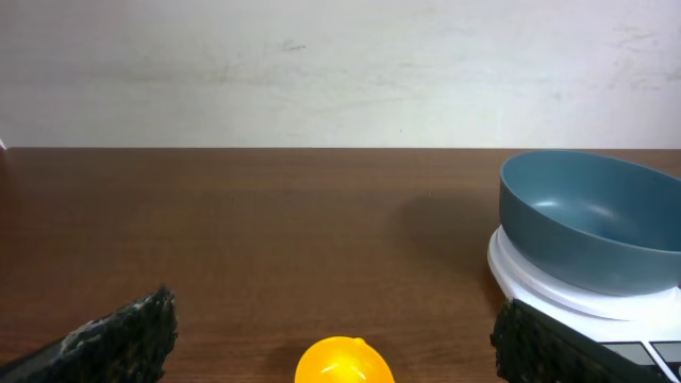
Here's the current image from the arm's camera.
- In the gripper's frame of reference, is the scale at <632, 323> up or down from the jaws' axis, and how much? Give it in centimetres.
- The gripper's vertical error to the scale at <632, 323>, expressed in its own frame, is 14.2cm down.
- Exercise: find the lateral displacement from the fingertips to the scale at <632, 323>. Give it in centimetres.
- Roughly 23.2cm right for the scale at <632, 323>.
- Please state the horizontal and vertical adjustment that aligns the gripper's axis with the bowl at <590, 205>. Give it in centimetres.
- To center the bowl at <590, 205> on the tool axis, the gripper moves 26.5cm right and 10.1cm down.
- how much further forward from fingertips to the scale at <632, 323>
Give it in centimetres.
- Around 12.8cm forward.
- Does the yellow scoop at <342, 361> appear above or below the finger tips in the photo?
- In the photo, the yellow scoop at <342, 361> is below the finger tips.
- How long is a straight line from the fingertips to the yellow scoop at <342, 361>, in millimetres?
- roughly 168mm
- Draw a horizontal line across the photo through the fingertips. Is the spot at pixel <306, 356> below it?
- Yes.
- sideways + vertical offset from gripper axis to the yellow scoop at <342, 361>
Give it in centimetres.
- It's 0.1cm right and 14.0cm down in the gripper's frame.
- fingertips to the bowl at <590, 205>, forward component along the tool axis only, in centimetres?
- Something like 25.1cm.
